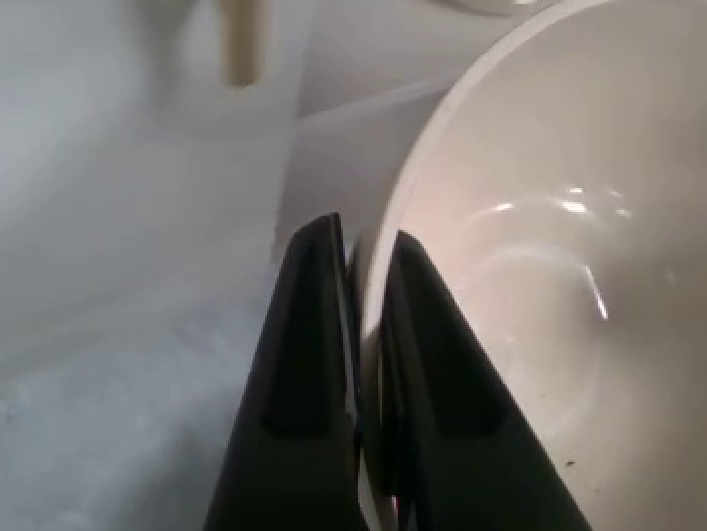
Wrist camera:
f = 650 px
The distance from the surface at (670, 42) to the bowl seen at (666, 306) is 6.9 cm.
The surface at (583, 341) is at a depth of 17.3 cm.
The distance separating the surface at (642, 66) and the surface at (224, 197) is roughly 24.8 cm.
The camera sees the surface at (561, 106) at a depth of 15.1 cm.
